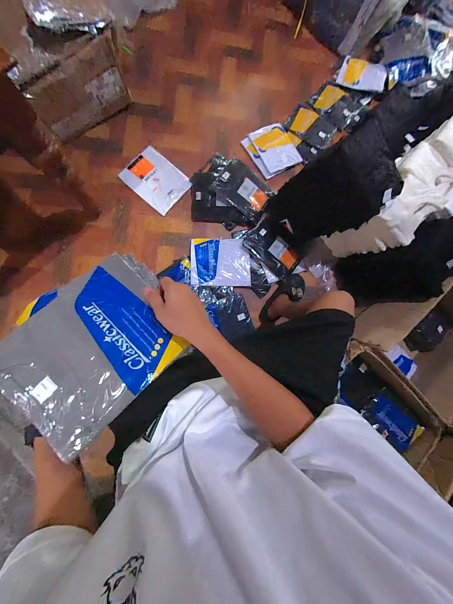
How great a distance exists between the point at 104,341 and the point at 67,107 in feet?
3.50

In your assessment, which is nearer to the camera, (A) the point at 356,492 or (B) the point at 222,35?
(A) the point at 356,492

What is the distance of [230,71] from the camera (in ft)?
3.87

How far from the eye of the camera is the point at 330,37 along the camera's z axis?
45.96 inches

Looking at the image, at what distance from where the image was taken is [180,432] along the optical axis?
35.1cm

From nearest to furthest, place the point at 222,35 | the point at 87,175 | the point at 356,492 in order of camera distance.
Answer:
the point at 356,492 < the point at 87,175 < the point at 222,35

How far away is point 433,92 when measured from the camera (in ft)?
3.72

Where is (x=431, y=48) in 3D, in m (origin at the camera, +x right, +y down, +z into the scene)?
(1.085, -1.340, 1.165)

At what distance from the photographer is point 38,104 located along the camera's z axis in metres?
0.81

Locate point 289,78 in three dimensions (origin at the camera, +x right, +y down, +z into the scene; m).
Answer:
(0.350, -1.233, 1.216)

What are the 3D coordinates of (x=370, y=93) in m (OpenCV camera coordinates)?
(0.772, -1.114, 1.178)

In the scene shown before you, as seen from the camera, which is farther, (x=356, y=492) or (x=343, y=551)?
(x=356, y=492)

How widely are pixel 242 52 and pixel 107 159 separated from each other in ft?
3.13

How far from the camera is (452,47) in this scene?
119.9 cm

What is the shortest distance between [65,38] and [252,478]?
4.451 ft

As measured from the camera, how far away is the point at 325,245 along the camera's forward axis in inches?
41.37

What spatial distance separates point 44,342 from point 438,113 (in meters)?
1.88

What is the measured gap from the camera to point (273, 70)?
3.981 ft

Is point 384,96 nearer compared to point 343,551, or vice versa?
point 343,551

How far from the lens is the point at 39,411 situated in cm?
33.7

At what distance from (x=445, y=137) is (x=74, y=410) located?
1.45 meters

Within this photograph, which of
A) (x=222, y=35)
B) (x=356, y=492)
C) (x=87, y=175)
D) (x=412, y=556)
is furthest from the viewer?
(x=222, y=35)

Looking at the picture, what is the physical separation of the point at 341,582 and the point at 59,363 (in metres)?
0.41
